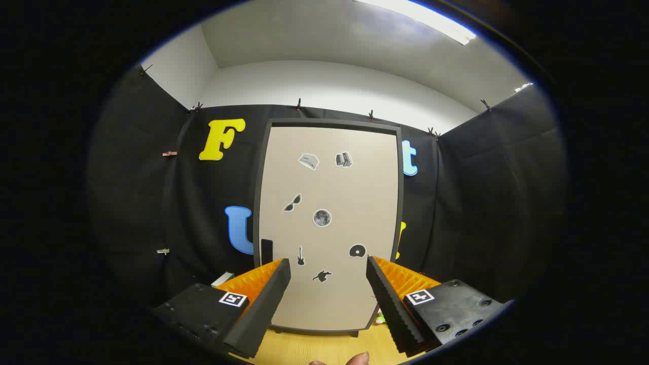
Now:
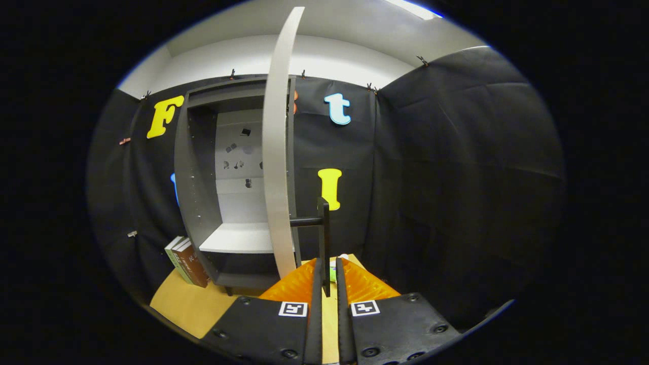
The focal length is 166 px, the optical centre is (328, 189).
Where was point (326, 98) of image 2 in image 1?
hidden
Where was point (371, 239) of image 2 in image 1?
hidden
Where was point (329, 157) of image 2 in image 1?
hidden
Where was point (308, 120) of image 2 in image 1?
hidden
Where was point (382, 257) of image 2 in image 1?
hidden
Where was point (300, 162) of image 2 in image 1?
hidden
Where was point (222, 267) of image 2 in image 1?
hidden
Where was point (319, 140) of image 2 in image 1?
hidden
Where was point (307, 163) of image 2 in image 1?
hidden
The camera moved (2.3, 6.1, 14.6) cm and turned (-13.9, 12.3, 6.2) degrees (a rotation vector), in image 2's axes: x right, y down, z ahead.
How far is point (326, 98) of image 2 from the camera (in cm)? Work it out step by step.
Same point in image 1: hidden, so can't triangulate
Estimated depth ≈ 103.4 cm
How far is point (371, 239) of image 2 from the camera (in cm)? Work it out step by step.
Same point in image 1: hidden, so can't triangulate
Estimated depth ≈ 129.9 cm
